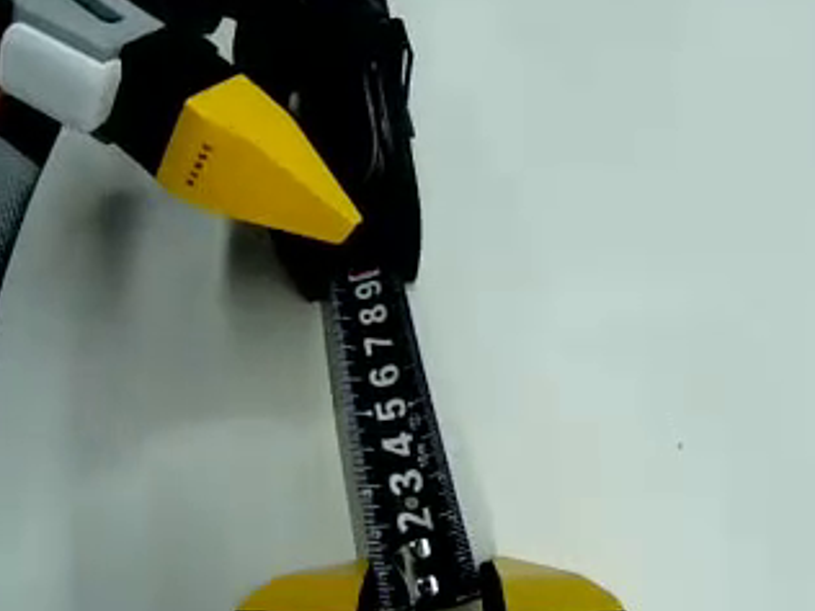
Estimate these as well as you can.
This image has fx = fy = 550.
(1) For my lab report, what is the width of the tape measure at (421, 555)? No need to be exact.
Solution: Best guess: 24 millimetres.
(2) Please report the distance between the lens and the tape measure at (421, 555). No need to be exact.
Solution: The tape measure at (421, 555) sits about 111 millimetres away.
